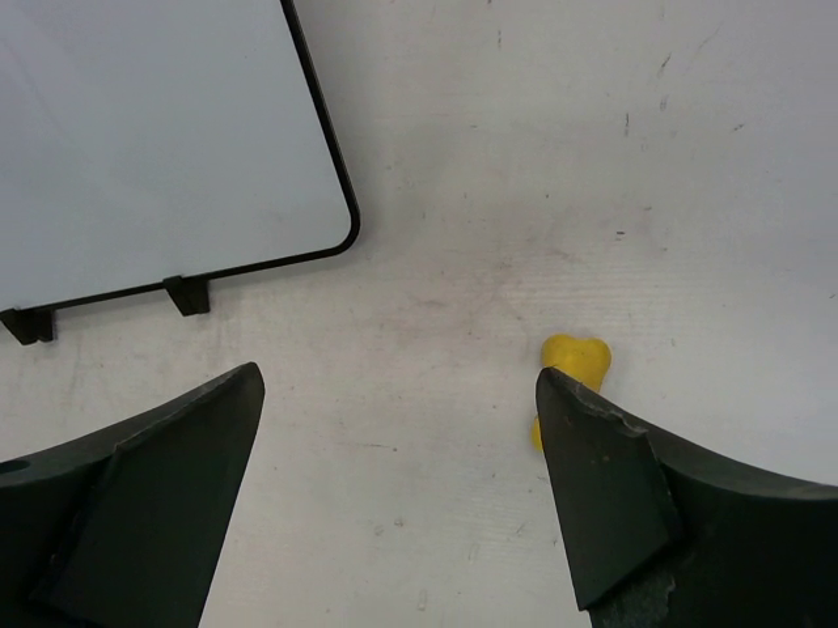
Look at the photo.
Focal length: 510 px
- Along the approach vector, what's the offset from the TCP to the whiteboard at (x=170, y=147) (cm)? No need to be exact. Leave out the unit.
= 19
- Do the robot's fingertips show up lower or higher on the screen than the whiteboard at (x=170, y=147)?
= Lower
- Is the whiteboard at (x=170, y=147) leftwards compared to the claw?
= Yes
